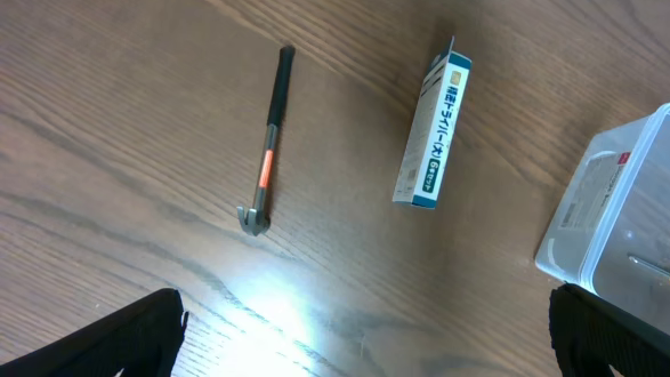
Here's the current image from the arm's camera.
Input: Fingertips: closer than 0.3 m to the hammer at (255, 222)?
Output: Yes.
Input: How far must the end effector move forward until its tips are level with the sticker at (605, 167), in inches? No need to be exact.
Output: 10
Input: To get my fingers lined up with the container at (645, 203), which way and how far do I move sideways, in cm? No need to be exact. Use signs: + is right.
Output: +31
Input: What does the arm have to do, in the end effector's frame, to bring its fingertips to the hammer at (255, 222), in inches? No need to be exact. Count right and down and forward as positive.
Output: [-4, +4, +8]
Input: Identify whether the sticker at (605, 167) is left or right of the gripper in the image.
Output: right
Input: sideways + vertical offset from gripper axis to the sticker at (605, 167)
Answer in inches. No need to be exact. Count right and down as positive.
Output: [+9, +3]
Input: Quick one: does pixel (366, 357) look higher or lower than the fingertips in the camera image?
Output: Lower.
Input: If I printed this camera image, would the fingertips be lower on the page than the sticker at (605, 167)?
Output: Yes.
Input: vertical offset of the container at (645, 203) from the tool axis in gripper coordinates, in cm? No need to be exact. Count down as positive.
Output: +14
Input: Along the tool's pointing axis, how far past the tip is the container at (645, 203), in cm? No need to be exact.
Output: 28
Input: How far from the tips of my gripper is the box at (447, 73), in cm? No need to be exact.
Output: 26
